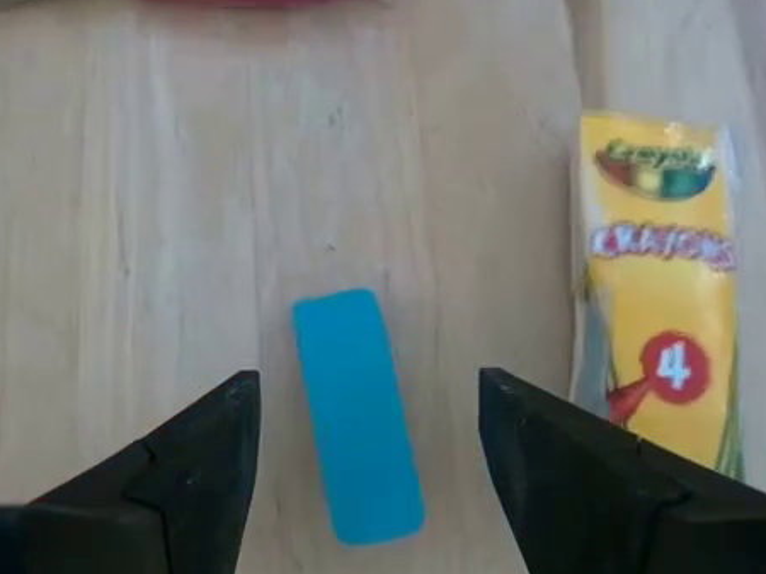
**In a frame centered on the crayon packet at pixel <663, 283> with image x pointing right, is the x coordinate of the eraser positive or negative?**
negative

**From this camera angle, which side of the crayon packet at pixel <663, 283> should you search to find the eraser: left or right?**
left

